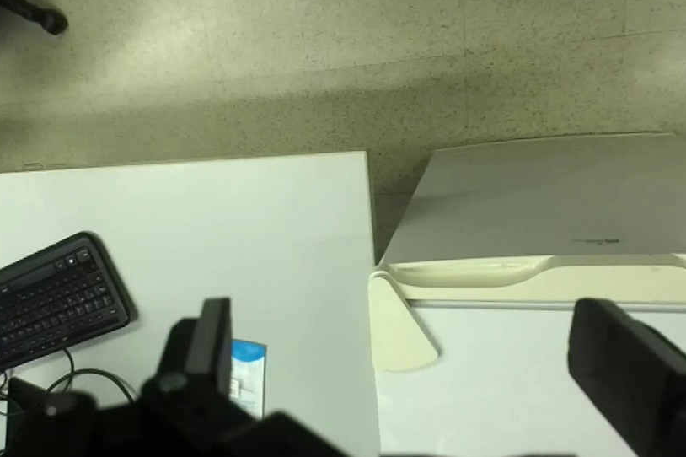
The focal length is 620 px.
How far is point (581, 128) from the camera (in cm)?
135.7
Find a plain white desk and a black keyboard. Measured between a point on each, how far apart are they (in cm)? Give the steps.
Plain white desk: at (285, 220), depth ≈ 84.2 cm
Black keyboard: at (24, 303), depth ≈ 106.2 cm
Gap in the image plane ≈ 46.6 cm
Depth gap = 106.2 − 84.2 = 22.0 cm
Straight-line distance = √(gap in the image plane² + depth gap²) = √(46.6² + 22.0²) = 51.5 cm
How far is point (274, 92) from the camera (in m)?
1.57
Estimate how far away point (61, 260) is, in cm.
100.3
